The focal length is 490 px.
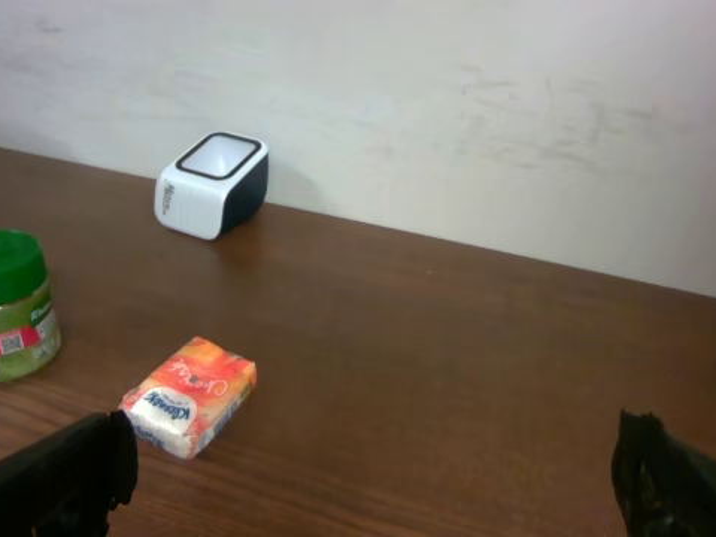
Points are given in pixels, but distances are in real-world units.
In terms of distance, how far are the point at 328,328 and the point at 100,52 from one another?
48.6cm

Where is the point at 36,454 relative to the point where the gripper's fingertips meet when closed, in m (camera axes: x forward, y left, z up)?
(-0.021, 0.050, 0.006)

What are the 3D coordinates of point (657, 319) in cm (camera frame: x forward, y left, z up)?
(52.5, -32.8, -5.6)

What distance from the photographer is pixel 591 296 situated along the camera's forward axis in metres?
0.553

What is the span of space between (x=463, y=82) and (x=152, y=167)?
0.432 metres

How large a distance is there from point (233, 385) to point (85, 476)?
9.40 inches

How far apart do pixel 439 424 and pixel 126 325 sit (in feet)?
0.849

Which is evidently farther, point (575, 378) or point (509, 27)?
point (509, 27)

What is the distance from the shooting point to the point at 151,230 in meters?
0.547

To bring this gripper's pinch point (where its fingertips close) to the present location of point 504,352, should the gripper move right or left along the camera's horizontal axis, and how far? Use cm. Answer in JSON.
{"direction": "right", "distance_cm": 13.1}

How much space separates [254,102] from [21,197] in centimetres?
30.1

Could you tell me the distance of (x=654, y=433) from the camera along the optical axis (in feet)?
0.273

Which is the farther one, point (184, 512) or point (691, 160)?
point (691, 160)

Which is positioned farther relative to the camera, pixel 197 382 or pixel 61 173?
pixel 61 173

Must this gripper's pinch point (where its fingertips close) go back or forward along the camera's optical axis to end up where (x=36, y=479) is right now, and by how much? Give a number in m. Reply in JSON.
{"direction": "back", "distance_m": 0.023}

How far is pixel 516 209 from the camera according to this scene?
1.961 ft

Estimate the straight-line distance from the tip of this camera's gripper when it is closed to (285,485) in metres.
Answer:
0.215

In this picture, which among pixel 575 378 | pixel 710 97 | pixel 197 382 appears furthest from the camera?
pixel 710 97

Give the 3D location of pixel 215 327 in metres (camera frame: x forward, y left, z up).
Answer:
(0.409, 0.120, -0.050)

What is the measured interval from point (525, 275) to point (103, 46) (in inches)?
23.59

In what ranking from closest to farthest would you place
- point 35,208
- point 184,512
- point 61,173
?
point 184,512 < point 35,208 < point 61,173

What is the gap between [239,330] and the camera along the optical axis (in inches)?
16.09

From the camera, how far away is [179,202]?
1.748 feet

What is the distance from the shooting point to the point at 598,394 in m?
0.397

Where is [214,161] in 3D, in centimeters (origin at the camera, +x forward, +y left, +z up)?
(55.4, 16.5, 12.2)

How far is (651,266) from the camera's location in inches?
23.44

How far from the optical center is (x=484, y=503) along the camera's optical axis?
0.291 metres
